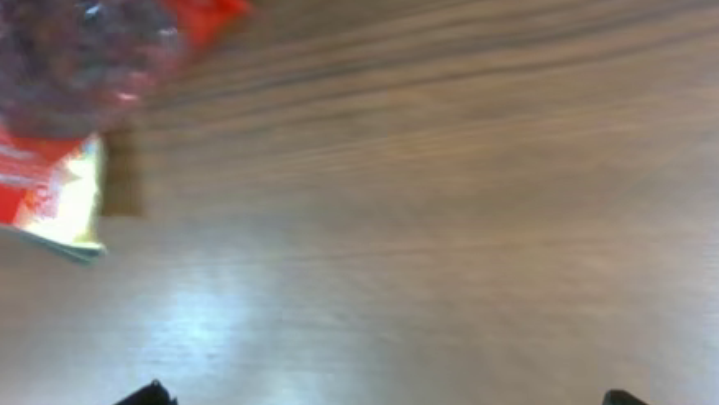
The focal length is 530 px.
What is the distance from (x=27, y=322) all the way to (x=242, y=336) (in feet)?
0.654

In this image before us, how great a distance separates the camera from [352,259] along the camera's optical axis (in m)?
0.268

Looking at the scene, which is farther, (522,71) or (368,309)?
(368,309)

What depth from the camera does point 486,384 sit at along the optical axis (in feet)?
0.841

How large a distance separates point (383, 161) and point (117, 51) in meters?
0.119

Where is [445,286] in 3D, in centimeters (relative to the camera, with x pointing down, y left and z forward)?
(4.0, -4.1, 25.1)

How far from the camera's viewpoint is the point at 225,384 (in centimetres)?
33.3

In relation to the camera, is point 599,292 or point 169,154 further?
point 169,154

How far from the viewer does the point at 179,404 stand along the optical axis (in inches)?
14.06

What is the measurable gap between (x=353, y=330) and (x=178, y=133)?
0.464ft

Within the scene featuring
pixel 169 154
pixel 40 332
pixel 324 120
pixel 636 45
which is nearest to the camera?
pixel 636 45

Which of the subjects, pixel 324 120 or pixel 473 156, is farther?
pixel 324 120

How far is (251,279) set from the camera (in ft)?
0.982

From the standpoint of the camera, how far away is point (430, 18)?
0.220 m

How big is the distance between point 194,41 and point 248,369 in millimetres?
189

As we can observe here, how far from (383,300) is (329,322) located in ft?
0.121

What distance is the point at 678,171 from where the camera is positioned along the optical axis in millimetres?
197

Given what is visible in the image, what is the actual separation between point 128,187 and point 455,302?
0.201m

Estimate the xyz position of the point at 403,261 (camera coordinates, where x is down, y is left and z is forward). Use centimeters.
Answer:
(2.9, -2.1, 25.7)

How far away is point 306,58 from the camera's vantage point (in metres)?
0.248

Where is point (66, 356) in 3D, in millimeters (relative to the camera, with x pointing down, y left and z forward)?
(114, 215, 395)

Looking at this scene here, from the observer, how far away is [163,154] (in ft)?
0.987

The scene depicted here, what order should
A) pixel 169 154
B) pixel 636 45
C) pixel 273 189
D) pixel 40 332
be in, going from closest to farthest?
pixel 636 45, pixel 273 189, pixel 169 154, pixel 40 332
